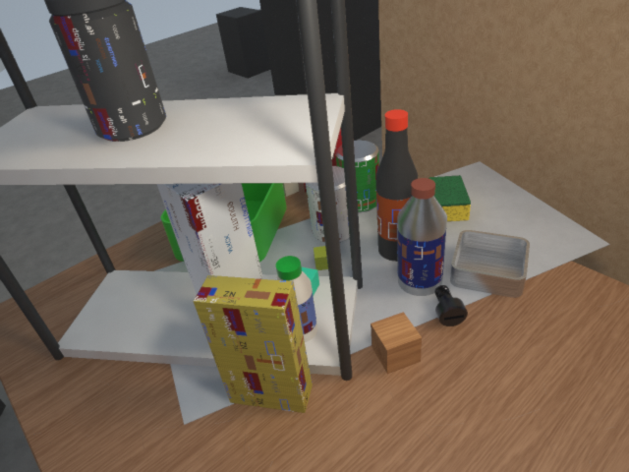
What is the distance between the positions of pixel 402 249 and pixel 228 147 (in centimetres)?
30.0

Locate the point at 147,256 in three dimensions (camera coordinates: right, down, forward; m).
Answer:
(-0.288, 0.035, 0.837)

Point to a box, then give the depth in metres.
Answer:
(257,340), 0.497 metres

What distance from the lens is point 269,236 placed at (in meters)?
0.816

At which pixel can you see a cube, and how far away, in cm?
(320, 258), 74.3 cm

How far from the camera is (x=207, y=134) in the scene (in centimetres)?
49.4

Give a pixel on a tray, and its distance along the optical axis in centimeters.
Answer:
[490, 260], 73.1 centimeters

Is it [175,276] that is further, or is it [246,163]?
[175,276]

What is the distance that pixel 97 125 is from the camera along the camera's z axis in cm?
49.1

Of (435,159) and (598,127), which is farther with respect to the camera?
(435,159)

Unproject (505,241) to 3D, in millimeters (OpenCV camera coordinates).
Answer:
(288, 8, 728)

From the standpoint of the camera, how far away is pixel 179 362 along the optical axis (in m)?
0.638

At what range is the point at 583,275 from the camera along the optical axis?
0.690 m

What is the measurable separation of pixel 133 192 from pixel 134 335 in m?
2.017

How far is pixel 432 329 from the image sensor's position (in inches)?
25.28

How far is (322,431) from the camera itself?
0.545 meters

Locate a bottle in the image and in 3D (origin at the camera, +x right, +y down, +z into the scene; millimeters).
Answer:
[393,182], at (110, -74, 672)

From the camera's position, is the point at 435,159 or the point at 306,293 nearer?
the point at 306,293

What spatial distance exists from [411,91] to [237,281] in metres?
0.812

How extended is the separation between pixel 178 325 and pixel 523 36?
779 mm

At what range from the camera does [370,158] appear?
80.6 centimetres
